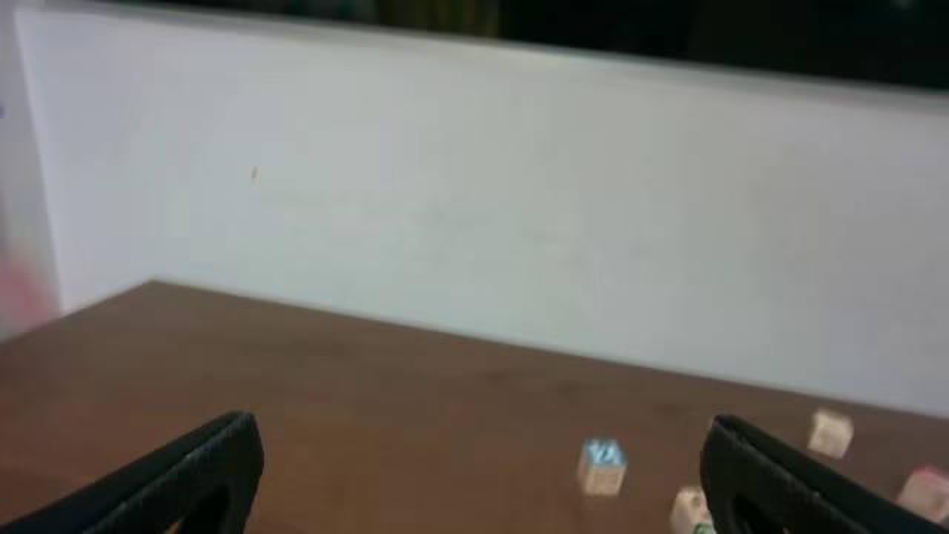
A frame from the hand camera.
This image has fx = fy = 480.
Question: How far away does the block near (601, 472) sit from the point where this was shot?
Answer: ~40.0 cm

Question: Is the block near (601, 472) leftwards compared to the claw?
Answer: no

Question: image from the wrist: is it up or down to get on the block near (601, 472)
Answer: down

